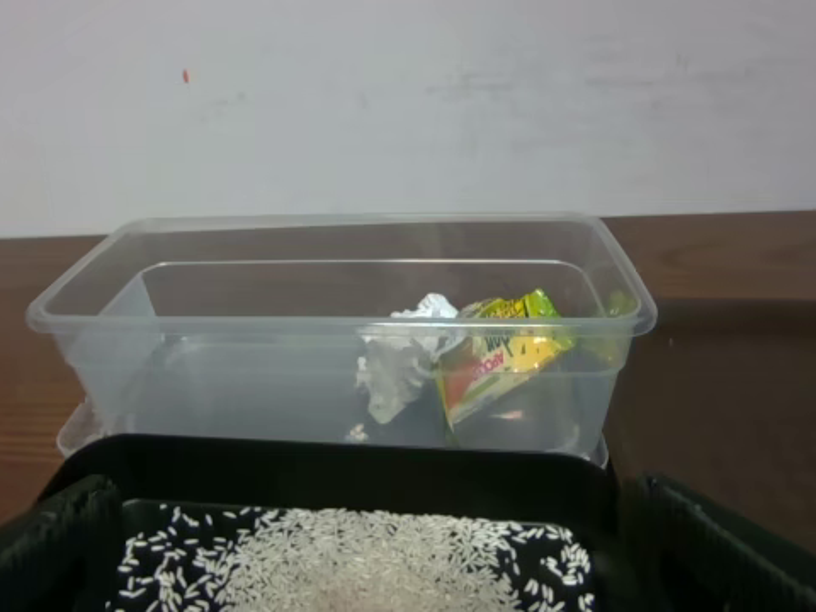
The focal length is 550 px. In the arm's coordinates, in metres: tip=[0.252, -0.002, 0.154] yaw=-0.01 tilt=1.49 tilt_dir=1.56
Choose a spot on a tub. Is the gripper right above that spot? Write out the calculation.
Tub: at (245, 340)
Where the gripper would land: below the image
Offset right in the image ≈ -0.064 m
Offset up in the image ≈ 0.163 m
Image right, in the arm's axes = (cos(yaw), sin(yaw)) = (cos(-0.01), sin(-0.01)) = (1.000, -0.010)
Image up, in the arm's axes = (-sin(yaw), cos(yaw)) = (0.010, 1.000)
Move = offset right × image right + offset up × image up = -0.064 × (1.000, -0.010) + 0.163 × (0.010, 1.000) = (-0.062, 0.164) m
New position = tip + move = (0.252, -0.002) + (-0.062, 0.164) = (0.190, 0.162) m
Distance to move = √((-0.062)² + 0.164²) = 0.175 m
Lined up (within 0.02 m)? 0.175 ≥ 0.02, so no
